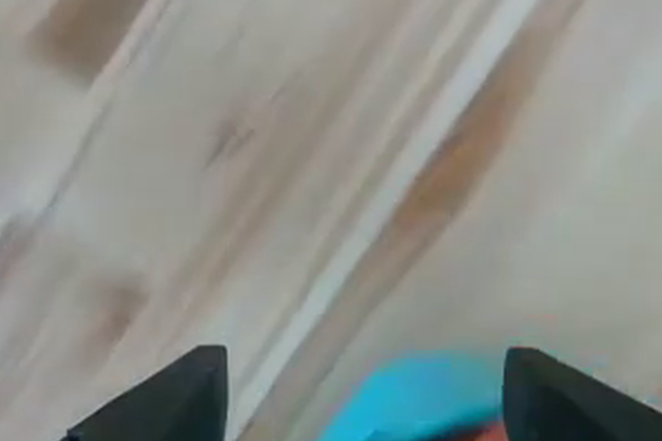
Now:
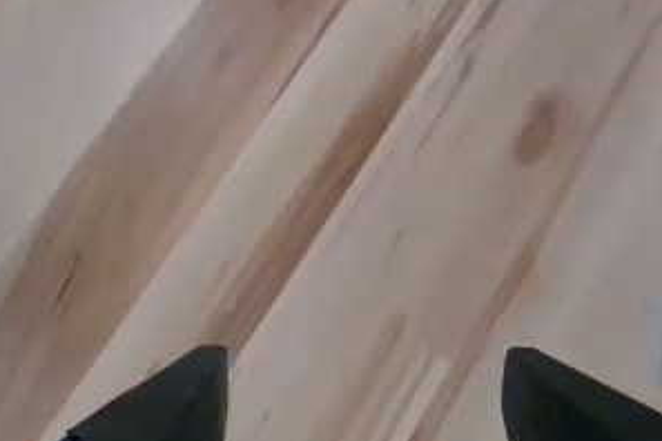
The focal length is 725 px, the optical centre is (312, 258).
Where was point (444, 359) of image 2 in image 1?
out of view
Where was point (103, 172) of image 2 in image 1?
out of view
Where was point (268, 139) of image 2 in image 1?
out of view
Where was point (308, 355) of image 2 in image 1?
out of view
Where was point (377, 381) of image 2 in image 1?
out of view
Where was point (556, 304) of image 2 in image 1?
out of view
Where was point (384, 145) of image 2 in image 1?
out of view
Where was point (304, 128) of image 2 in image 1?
out of view
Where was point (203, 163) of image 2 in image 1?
out of view
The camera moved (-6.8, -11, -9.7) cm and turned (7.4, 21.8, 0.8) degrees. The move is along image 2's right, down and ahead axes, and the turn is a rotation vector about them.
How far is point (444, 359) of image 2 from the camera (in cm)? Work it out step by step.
Match in image 1: out of view, so can't triangulate
Depth ≈ 31.7 cm
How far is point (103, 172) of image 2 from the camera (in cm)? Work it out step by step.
Match in image 1: out of view, so can't triangulate
Depth ≈ 24.9 cm
